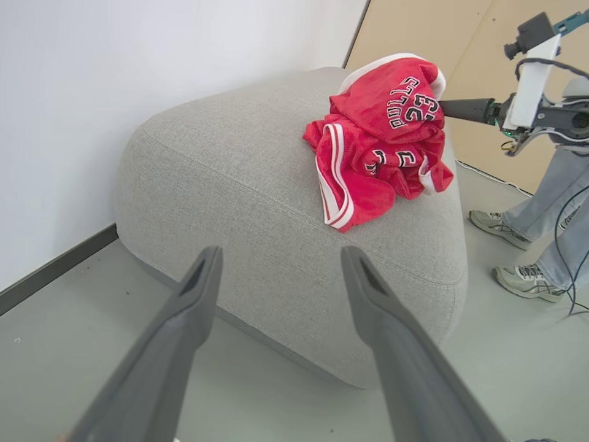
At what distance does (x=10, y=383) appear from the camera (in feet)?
1.29

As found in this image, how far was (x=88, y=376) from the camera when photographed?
432 mm

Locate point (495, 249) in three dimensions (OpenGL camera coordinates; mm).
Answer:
(739, -105, -1093)

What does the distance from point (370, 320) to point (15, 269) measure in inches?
23.42

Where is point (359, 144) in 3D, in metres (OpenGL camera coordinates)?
(0.075, 0.087, -0.339)

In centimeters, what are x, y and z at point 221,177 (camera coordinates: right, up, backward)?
(-9.2, 5.5, -37.9)

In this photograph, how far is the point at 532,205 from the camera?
3.391 feet

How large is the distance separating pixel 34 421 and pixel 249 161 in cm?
44.8

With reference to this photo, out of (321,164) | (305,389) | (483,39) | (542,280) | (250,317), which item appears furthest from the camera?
(483,39)

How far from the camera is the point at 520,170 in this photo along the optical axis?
5.097ft

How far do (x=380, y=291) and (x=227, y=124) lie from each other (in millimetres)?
404

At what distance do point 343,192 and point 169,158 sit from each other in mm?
233

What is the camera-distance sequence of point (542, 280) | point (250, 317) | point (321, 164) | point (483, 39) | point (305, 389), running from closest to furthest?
point (321, 164) < point (250, 317) < point (305, 389) < point (542, 280) < point (483, 39)

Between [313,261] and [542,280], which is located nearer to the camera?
[313,261]

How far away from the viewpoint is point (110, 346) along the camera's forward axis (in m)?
0.47

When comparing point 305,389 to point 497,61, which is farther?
point 497,61

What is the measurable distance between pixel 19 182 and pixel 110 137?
0.15 m

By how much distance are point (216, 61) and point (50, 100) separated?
1.161 ft

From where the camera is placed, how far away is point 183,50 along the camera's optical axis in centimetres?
53.0

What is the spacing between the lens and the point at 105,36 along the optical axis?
0.39 meters

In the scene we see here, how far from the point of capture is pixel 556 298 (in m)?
0.93

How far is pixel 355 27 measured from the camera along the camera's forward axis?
137.7 cm

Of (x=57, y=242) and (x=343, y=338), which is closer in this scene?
(x=343, y=338)
